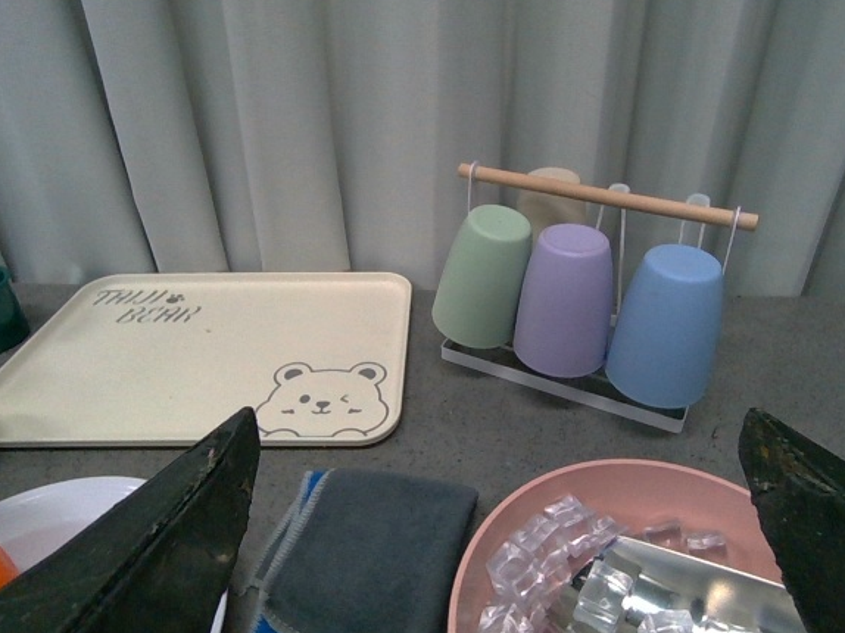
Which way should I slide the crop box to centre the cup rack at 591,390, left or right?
right
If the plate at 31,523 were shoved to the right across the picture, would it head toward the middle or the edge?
the middle
